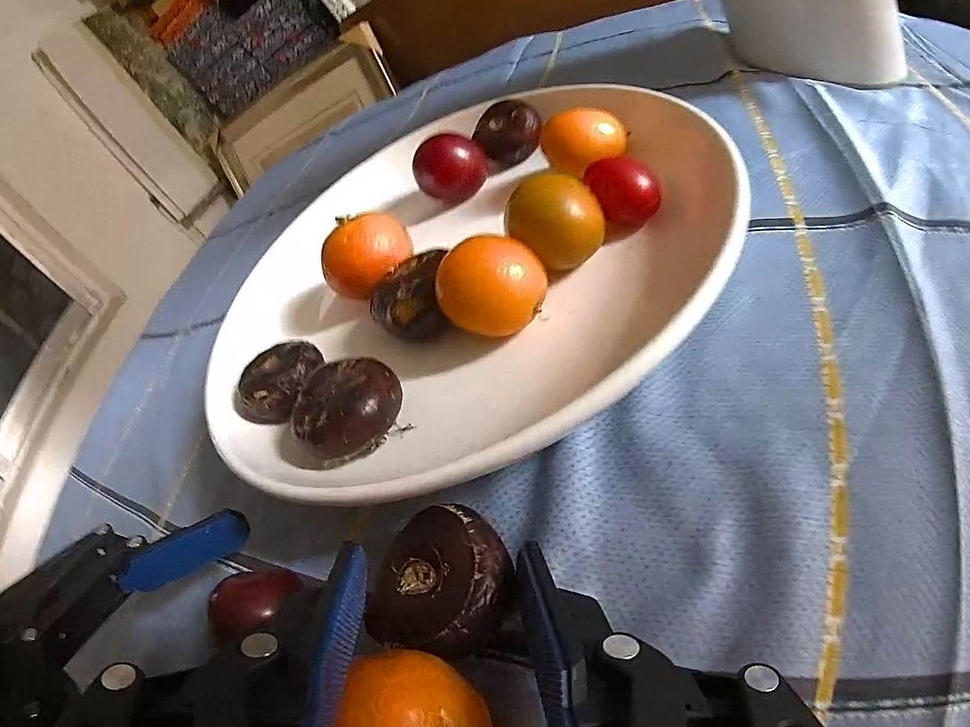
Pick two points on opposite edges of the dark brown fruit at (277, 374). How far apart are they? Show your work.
Physical size ≈ 4.1 cm
Endpoints: (249, 421), (299, 340)
Apparent size = √((299 - 249)² + (421 - 340)²) = 95 px
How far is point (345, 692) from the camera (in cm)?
9.5
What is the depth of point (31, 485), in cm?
88.6
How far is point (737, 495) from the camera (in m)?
0.111
